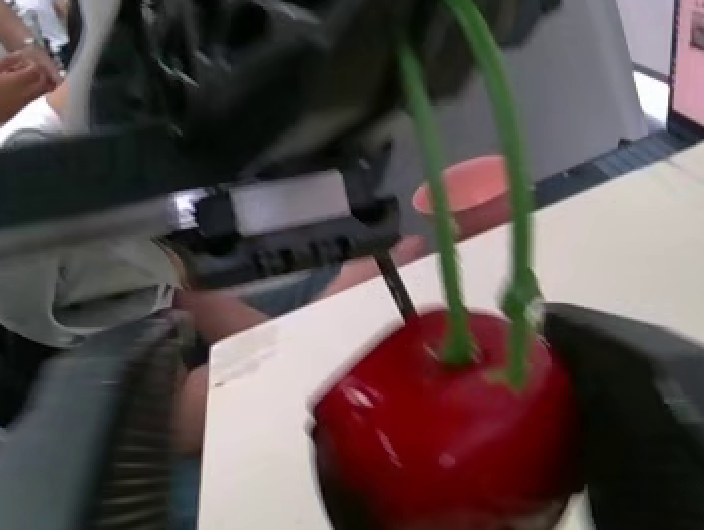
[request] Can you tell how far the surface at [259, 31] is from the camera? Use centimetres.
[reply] Around 8.5 cm.
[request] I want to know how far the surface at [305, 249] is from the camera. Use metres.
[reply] It's about 0.118 m away.
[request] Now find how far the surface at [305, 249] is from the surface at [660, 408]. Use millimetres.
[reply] Roughly 58 mm.
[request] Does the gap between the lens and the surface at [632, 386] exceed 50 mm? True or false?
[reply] true
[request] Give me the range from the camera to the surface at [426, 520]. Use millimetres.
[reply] Estimated at 80 mm.
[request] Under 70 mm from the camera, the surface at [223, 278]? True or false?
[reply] false
